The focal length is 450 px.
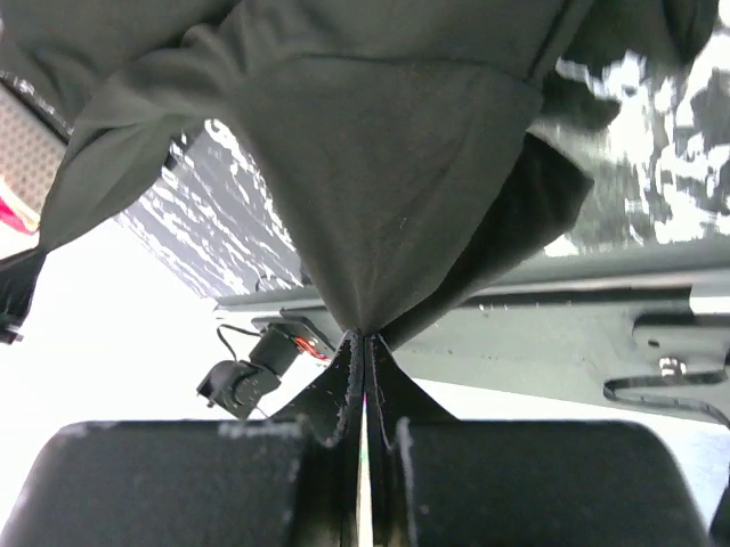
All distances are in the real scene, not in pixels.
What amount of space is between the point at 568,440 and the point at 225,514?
2.7cm

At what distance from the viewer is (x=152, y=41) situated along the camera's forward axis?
1.015 feet

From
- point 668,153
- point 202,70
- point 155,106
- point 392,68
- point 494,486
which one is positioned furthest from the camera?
point 155,106

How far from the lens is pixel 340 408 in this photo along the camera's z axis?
0.280ft

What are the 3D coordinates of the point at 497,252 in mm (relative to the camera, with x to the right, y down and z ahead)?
(55, -11, 192)

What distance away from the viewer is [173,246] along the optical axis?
2.313 ft

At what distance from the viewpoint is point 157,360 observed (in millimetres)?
859

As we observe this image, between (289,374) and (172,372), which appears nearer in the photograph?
(289,374)

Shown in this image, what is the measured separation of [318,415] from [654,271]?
8.90 inches

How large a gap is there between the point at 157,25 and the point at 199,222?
0.291 metres

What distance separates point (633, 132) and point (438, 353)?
304 mm

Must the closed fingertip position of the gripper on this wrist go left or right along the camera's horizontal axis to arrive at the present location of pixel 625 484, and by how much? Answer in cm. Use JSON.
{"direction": "right", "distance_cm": 2.0}

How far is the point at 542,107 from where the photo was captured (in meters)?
0.199

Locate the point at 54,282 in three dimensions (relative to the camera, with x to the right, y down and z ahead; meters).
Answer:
(-0.541, 0.006, 0.758)

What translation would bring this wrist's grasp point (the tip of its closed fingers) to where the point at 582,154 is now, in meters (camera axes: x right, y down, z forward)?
(0.100, -0.077, 0.057)

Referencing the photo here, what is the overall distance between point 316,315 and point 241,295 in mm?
182

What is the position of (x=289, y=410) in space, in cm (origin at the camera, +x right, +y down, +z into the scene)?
(-1.5, 2.5, 8.3)

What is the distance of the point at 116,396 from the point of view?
2.670 feet

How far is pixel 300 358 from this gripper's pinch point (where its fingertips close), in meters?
0.585

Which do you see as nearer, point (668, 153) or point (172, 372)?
point (668, 153)

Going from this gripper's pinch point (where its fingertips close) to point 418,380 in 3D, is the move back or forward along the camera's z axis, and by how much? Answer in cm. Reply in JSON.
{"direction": "back", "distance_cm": 5.2}

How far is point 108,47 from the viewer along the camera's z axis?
1.107 ft

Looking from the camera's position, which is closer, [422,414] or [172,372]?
[422,414]

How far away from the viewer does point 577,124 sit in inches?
7.71

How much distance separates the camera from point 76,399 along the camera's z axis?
2.547 ft

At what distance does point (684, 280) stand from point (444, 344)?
229 millimetres

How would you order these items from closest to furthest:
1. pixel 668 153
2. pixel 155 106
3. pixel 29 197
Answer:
pixel 668 153 < pixel 155 106 < pixel 29 197
